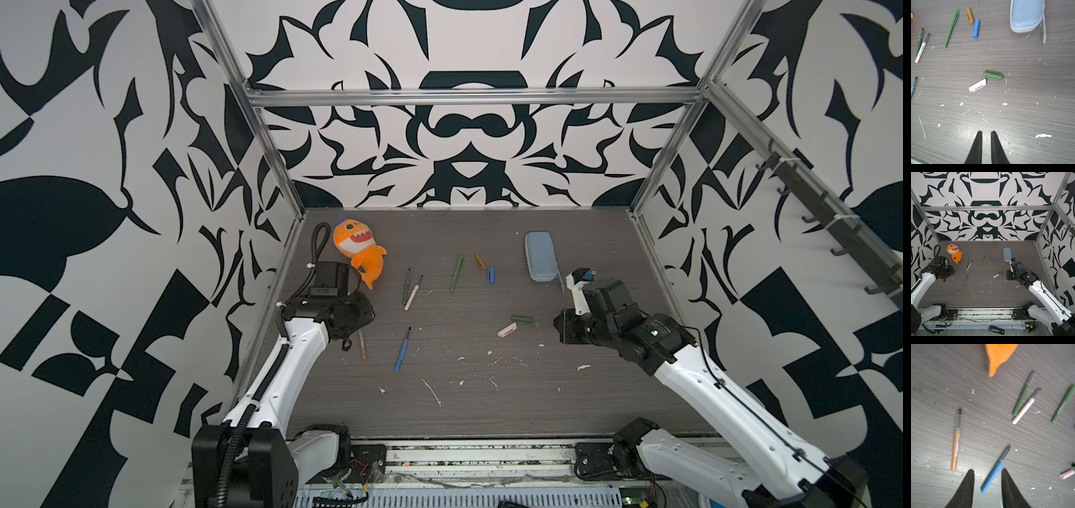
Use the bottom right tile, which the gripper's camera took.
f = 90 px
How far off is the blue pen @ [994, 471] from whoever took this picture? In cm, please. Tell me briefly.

Somewhere near 21.8 cm.

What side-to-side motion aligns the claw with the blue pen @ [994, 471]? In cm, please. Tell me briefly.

2.0 cm right to line up with the blue pen @ [994, 471].

